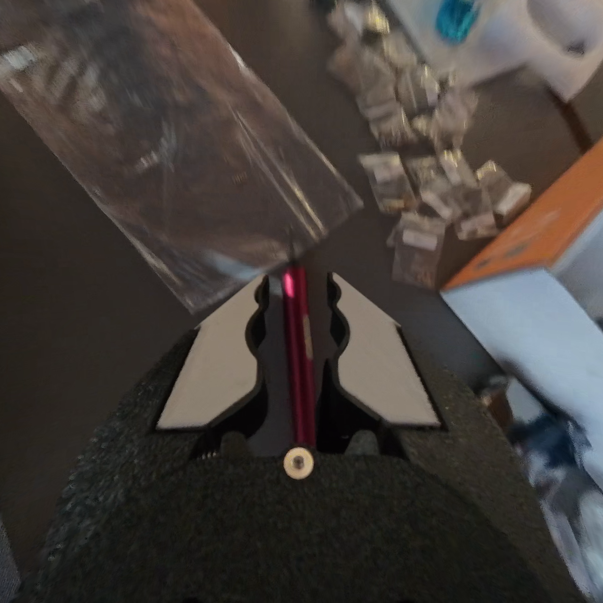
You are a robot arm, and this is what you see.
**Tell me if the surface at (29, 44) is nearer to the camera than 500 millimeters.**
Yes.

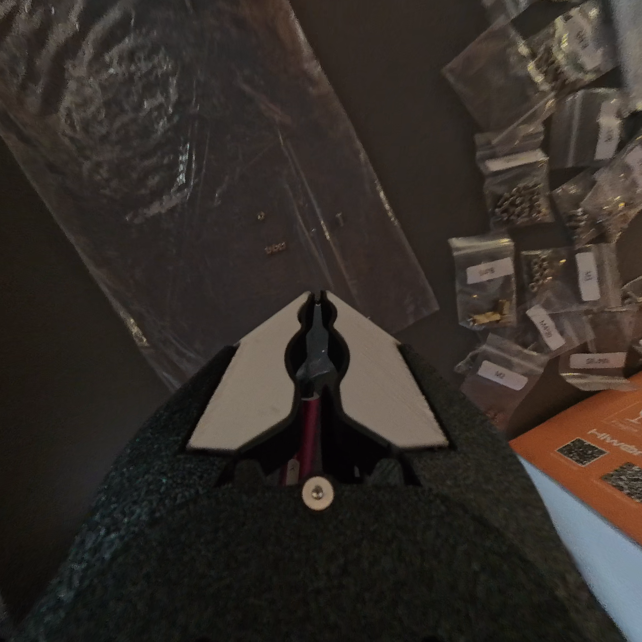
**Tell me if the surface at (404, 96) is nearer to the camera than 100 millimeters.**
No.

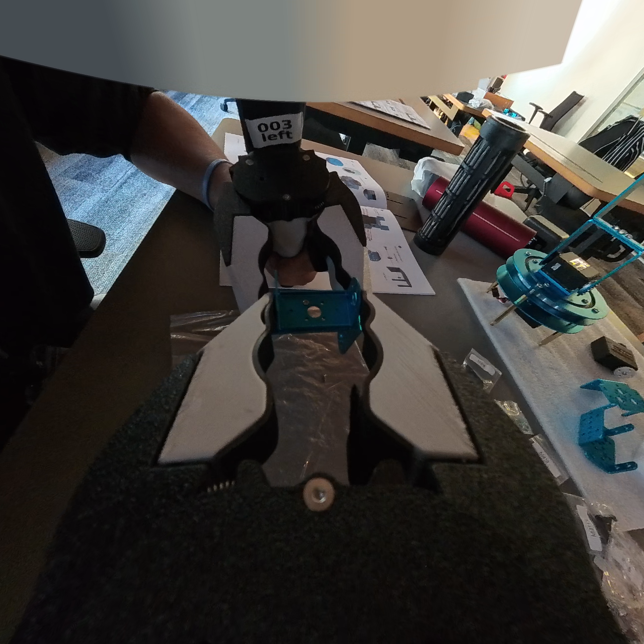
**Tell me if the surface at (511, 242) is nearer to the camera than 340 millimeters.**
No.

